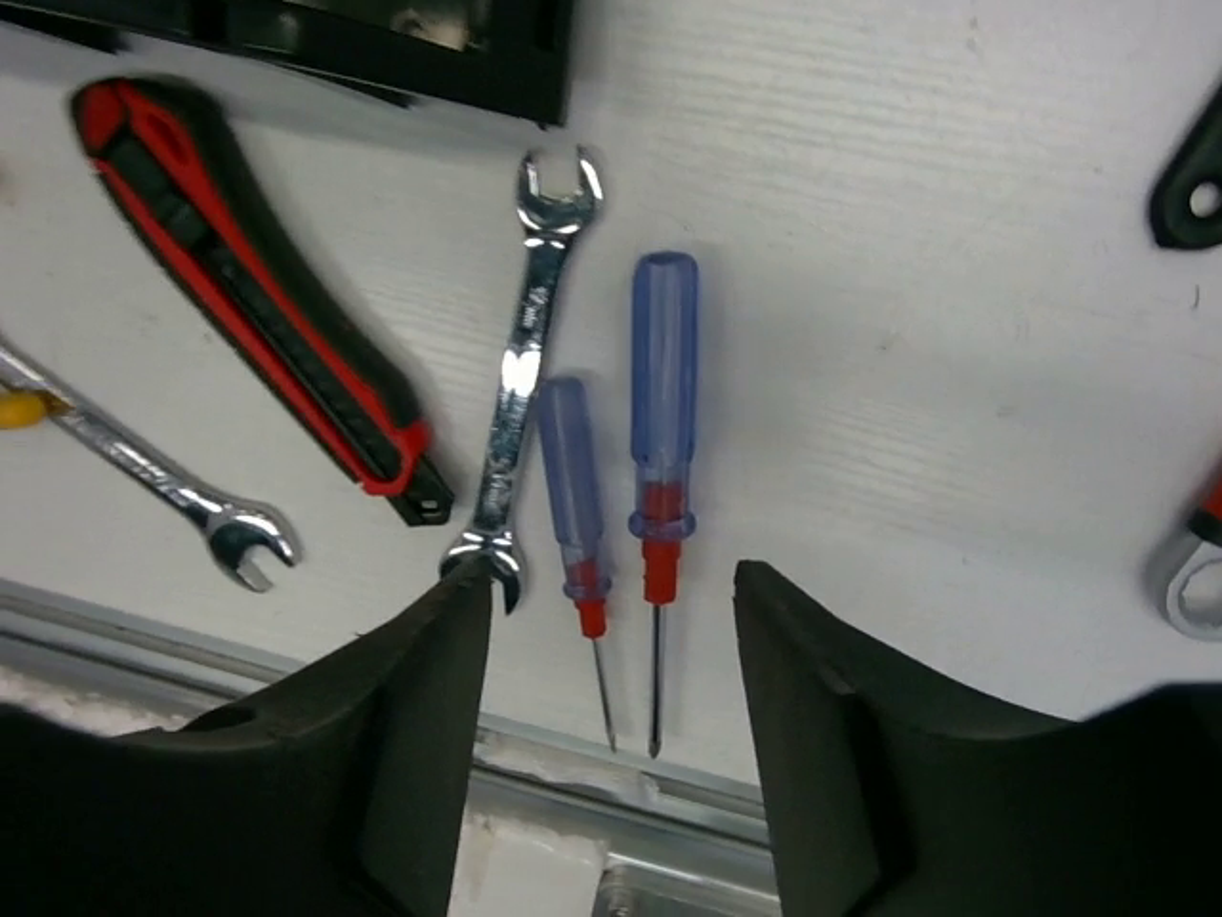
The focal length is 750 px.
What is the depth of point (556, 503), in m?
0.230
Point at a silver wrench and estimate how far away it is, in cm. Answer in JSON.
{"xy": [518, 371], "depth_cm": 22.5}
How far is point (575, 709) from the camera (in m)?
0.262
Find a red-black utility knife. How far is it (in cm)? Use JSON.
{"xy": [249, 289], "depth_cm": 22.0}
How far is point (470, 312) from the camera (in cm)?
22.4
